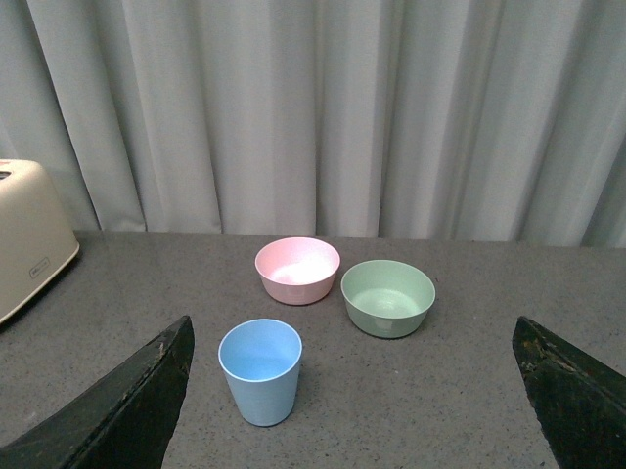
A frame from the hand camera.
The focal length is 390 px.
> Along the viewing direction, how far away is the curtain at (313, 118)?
59.9 cm
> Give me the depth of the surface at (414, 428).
36.9 cm
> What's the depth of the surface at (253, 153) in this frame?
61.8 cm
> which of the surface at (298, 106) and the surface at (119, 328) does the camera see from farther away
the surface at (298, 106)
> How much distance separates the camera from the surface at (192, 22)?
53.2 cm
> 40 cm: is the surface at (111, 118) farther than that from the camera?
yes
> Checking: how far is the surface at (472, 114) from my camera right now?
61.4 cm
